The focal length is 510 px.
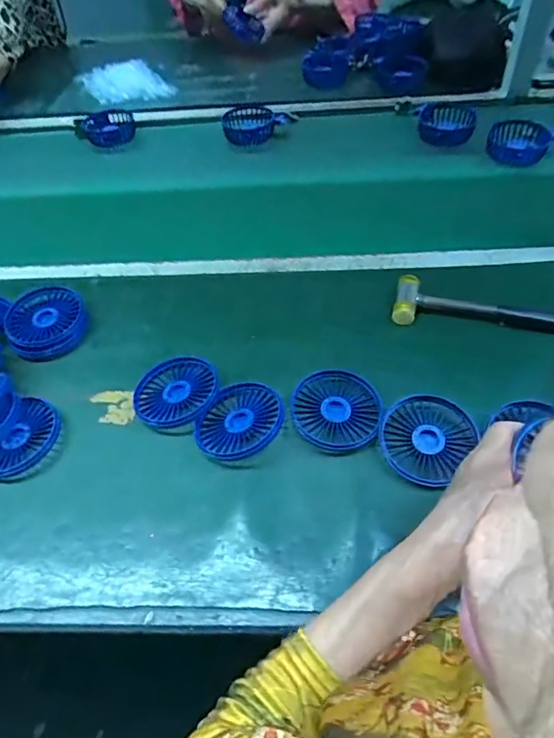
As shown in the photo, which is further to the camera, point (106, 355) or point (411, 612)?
point (106, 355)

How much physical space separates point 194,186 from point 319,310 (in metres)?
0.35

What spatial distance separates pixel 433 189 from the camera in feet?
2.52

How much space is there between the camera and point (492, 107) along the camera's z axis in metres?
0.88

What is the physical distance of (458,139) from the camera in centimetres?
82.5

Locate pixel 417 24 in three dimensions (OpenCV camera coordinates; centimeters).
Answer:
(25.7, -62.9, 93.3)

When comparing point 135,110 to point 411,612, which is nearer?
point 411,612

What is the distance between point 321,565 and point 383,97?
0.84 meters

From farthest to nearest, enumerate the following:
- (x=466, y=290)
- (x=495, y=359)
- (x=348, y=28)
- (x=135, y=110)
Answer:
(x=348, y=28) > (x=135, y=110) > (x=466, y=290) > (x=495, y=359)

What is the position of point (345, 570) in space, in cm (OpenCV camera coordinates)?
(5.8, 17.1, 43.5)

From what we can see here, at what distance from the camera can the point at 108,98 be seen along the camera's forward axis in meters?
0.93

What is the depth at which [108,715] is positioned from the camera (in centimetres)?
95.1

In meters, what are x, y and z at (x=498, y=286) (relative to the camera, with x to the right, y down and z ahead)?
(0.266, -0.100, 0.615)

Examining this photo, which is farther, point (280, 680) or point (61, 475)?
point (61, 475)

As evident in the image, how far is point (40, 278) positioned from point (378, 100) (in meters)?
0.68

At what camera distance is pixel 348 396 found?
505mm

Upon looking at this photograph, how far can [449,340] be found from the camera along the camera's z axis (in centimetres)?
55.5

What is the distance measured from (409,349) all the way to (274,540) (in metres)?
0.25

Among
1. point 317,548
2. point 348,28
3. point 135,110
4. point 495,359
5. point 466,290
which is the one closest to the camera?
point 317,548

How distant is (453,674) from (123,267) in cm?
56.3

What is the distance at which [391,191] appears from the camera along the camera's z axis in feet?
2.53

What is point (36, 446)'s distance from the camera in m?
0.50

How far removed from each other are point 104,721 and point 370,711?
94.3 centimetres
